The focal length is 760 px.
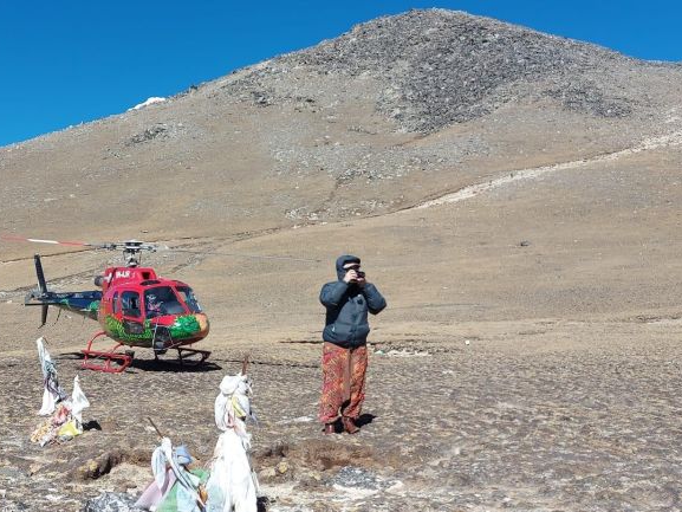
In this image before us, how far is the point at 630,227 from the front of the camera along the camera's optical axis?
3672 centimetres

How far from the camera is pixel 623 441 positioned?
827cm

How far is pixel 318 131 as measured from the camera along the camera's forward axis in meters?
66.6

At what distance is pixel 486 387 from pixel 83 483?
658 centimetres

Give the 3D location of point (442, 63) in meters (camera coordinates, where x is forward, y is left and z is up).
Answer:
(79.33, -10.27, 19.74)

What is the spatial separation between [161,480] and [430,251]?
98.4 feet

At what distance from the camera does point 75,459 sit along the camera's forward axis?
740 centimetres

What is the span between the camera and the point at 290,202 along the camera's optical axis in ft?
167

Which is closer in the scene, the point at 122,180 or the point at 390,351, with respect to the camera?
the point at 390,351

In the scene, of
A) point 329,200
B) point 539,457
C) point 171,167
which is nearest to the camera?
point 539,457

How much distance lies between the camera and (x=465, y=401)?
10.4 m

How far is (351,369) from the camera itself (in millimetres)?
8636

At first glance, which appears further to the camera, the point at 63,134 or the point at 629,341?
the point at 63,134

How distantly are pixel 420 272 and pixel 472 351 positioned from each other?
14.0 m

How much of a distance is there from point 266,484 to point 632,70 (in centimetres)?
7758

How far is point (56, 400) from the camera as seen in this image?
29.4ft

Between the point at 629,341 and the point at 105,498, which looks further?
the point at 629,341

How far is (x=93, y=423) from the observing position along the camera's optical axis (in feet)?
29.4

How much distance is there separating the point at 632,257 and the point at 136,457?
1066 inches

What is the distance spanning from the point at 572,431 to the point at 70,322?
2162cm

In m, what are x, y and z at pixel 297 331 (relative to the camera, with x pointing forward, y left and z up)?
(21.35, 1.24, -2.13)

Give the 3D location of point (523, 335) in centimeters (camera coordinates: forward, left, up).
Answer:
(1923, -442, -194)

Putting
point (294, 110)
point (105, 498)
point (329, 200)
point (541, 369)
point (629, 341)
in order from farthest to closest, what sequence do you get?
point (294, 110)
point (329, 200)
point (629, 341)
point (541, 369)
point (105, 498)
